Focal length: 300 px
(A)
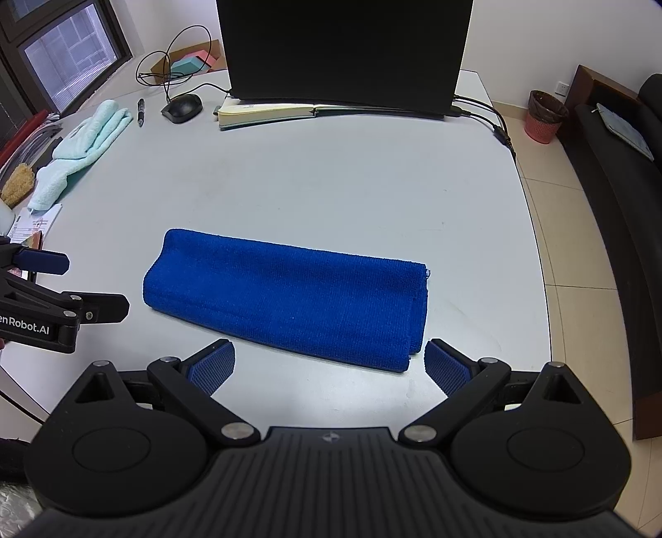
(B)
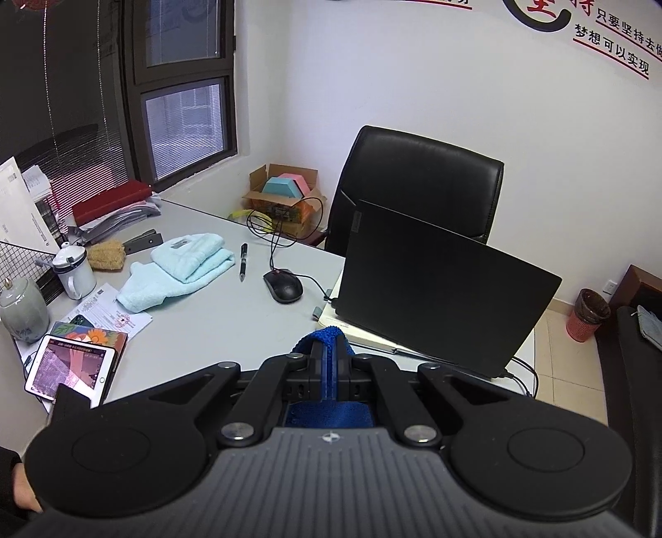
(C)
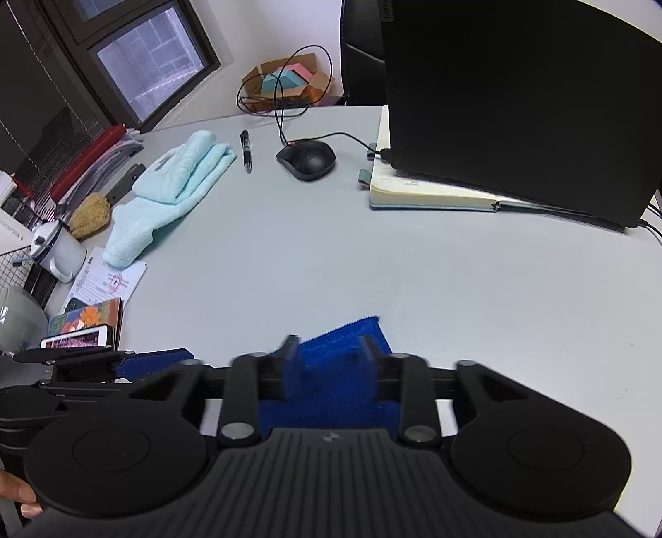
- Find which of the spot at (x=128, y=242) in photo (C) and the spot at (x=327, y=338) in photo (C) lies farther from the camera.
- Comparing the spot at (x=128, y=242) in photo (C) with the spot at (x=327, y=338) in photo (C), the object at greater depth is the spot at (x=128, y=242) in photo (C).
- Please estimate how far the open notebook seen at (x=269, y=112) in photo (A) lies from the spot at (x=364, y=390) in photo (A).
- In the real scene, the open notebook seen at (x=269, y=112) in photo (A) and the spot at (x=364, y=390) in photo (A) are separated by 14.5 in, point to point.
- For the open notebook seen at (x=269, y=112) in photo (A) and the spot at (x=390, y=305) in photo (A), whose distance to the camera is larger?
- Looking at the open notebook seen at (x=269, y=112) in photo (A) and the spot at (x=390, y=305) in photo (A), the one further back is the open notebook seen at (x=269, y=112) in photo (A).
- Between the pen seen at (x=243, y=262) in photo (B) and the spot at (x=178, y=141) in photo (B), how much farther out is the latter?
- Measured from the camera, the spot at (x=178, y=141) in photo (B) sits behind the pen seen at (x=243, y=262) in photo (B) by 27.7 in.
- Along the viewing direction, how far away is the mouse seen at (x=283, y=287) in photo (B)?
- The scene depth at the mouse seen at (x=283, y=287) in photo (B) is 23.8 in.
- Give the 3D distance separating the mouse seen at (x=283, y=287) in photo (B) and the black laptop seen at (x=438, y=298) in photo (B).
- The actual distance between the mouse seen at (x=283, y=287) in photo (B) and the black laptop seen at (x=438, y=298) in photo (B) is close to 12.0 in.
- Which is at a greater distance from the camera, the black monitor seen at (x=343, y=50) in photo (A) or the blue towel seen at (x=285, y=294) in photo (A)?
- Between the black monitor seen at (x=343, y=50) in photo (A) and the blue towel seen at (x=285, y=294) in photo (A), the object deeper in the scene is the black monitor.
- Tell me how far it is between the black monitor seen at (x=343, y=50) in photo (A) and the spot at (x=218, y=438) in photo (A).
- A string stretched from the black monitor seen at (x=343, y=50) in photo (A) to the spot at (x=218, y=438) in photo (A) would measure 15.7 in.
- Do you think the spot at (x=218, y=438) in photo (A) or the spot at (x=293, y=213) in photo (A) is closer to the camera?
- Between the spot at (x=218, y=438) in photo (A) and the spot at (x=293, y=213) in photo (A), the one that comes first in depth is the spot at (x=218, y=438) in photo (A).
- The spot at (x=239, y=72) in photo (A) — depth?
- The distance from the camera to the spot at (x=239, y=72) in photo (A) is 13.7 in.
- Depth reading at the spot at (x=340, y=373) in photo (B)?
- The scene depth at the spot at (x=340, y=373) in photo (B) is 3.8 in.
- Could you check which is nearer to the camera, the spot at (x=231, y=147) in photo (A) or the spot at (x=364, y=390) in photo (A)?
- Of the spot at (x=364, y=390) in photo (A) and the spot at (x=231, y=147) in photo (A), the one nearer the lens is the spot at (x=364, y=390) in photo (A).
